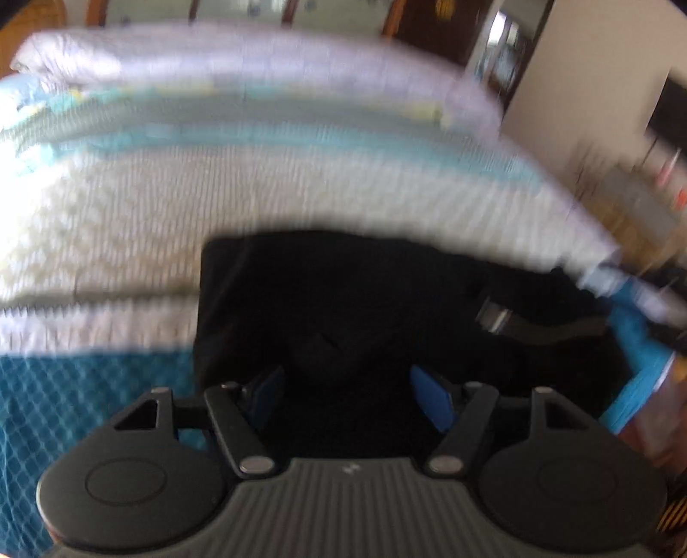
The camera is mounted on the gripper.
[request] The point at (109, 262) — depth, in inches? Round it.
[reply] 8
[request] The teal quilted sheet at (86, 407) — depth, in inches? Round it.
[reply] 5
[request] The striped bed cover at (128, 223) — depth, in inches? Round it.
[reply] 9
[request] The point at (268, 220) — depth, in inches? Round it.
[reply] 11
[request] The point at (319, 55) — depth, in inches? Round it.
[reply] 31
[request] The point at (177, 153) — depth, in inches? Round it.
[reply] 14
